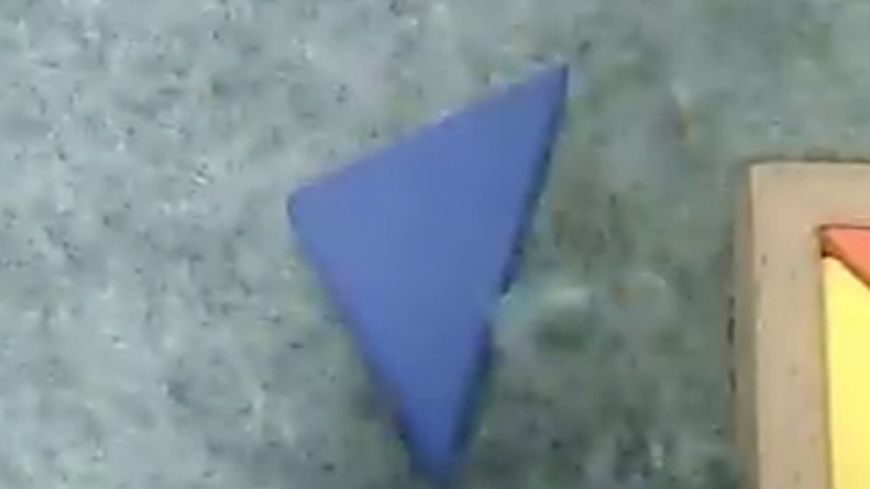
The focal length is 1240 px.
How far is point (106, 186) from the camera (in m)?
0.197
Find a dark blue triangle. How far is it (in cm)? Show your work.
Location: (407, 236)
Opposite edges: (290, 211), (509, 276)
Size in the image = sqrt((509 - 290)^2 + (276 - 211)^2) = 228 px
True size: about 3.4 cm
Depth = focal length * true size / size in the image = 1240 * 3.4 / 228 = 18.5 cm
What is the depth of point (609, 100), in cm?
19.6
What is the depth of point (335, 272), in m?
0.183
